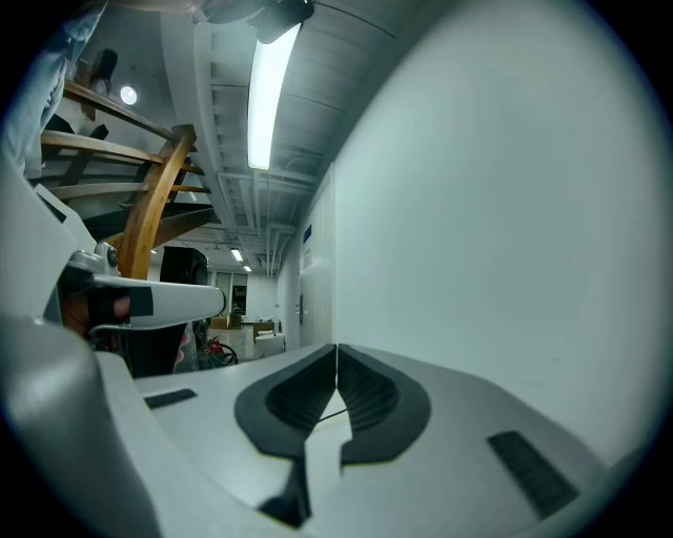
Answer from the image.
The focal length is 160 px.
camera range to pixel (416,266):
41.1 cm.
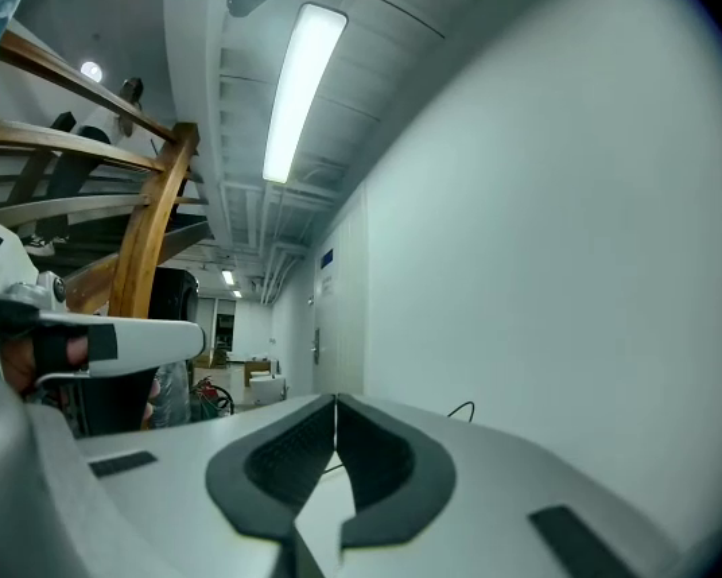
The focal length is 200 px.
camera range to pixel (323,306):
168.9 cm.
